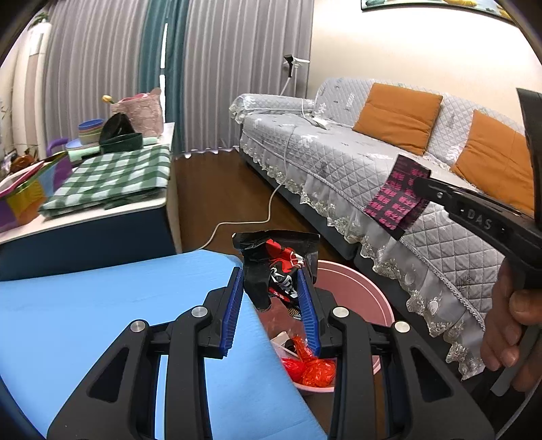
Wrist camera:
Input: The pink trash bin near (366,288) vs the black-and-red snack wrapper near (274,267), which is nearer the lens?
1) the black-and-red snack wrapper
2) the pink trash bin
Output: 1
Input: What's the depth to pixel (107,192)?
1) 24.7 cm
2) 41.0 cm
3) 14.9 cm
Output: 1
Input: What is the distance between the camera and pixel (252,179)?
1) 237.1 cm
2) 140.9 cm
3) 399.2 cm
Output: 2
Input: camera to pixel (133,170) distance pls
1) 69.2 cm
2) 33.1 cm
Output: 2
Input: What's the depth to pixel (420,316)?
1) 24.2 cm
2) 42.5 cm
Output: 2
